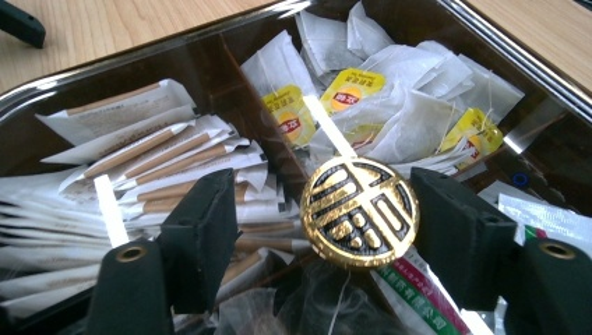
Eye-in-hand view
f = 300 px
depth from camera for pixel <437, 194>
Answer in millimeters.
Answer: 82 mm
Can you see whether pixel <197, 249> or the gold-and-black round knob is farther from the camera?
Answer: the gold-and-black round knob
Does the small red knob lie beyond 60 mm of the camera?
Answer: small red knob not found
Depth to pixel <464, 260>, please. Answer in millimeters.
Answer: 71 mm
